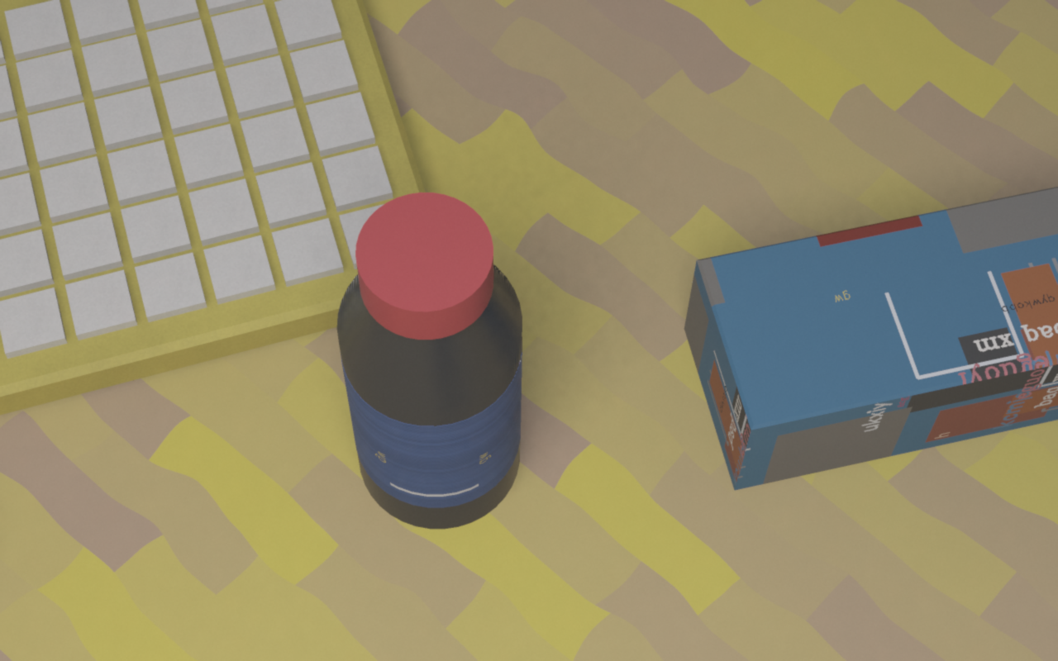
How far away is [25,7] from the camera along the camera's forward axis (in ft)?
1.824

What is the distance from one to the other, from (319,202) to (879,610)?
18.6cm

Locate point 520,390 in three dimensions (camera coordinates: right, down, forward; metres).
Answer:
(-0.002, 0.015, 0.467)

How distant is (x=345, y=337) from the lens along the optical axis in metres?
0.437

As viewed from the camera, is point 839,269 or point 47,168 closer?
point 839,269

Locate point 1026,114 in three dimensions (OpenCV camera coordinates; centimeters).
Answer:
(14.7, -6.4, 56.3)

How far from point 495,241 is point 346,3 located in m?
0.086

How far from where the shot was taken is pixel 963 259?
494 millimetres

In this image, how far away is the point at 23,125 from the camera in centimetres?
54.1

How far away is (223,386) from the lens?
0.519 m

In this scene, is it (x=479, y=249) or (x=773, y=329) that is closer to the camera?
(x=479, y=249)

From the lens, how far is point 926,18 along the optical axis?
0.579 metres

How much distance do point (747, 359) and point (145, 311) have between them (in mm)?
162

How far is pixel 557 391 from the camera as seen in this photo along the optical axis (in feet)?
1.703

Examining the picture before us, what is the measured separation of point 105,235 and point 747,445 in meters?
0.184

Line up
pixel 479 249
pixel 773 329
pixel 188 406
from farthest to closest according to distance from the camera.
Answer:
pixel 188 406, pixel 773 329, pixel 479 249

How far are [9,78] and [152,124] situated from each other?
0.153 ft

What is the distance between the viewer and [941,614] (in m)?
0.491

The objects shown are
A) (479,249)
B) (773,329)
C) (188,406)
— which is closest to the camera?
(479,249)

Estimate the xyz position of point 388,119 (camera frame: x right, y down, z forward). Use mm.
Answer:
(-40, -60, 543)

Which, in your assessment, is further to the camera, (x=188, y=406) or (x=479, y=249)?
(x=188, y=406)

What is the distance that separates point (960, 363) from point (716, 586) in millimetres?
85

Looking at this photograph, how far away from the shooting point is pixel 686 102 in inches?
22.19
